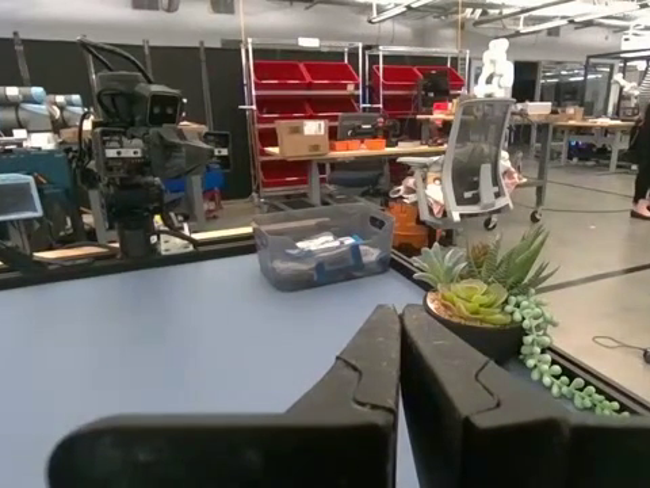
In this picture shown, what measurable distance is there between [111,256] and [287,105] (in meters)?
3.740

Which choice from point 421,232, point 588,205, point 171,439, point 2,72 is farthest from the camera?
point 588,205

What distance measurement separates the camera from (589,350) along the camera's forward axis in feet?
6.114

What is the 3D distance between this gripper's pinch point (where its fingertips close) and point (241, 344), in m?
0.393

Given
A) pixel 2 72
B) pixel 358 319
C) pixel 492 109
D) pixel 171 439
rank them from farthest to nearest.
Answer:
pixel 2 72
pixel 492 109
pixel 358 319
pixel 171 439

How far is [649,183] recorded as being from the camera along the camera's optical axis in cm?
374.6

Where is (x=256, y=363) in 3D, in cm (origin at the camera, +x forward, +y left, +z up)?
(43.9, 6.7, -11.9)

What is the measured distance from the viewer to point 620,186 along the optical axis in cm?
494.5

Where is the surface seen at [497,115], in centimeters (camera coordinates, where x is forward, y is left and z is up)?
(240.1, -97.7, 72.4)

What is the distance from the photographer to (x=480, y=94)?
346.1cm

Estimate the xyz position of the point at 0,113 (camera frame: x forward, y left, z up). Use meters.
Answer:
(2.383, 1.667, 0.674)

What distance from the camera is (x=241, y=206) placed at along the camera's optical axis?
3994 millimetres

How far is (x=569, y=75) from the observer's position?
502.4 cm

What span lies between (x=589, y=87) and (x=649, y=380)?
14.852 ft

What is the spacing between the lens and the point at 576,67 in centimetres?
503.6

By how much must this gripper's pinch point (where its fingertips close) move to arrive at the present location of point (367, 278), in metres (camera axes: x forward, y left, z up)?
(0.528, -0.044, -0.031)

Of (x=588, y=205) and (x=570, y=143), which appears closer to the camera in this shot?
(x=588, y=205)

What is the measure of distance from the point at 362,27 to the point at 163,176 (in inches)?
195.69

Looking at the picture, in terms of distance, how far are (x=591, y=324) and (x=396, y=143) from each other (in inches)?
82.08

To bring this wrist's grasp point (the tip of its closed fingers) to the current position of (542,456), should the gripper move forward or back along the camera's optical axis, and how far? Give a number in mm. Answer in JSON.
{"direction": "back", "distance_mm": 69}

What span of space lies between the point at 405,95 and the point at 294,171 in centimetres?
160.9

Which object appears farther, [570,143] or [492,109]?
[570,143]

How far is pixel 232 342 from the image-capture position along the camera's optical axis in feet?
1.584

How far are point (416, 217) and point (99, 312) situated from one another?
233.3cm

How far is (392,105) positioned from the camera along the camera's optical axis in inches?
180.00

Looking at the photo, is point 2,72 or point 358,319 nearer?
point 358,319

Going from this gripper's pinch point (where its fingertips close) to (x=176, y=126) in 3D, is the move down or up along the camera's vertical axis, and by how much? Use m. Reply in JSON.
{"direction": "up", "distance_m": 0.174}
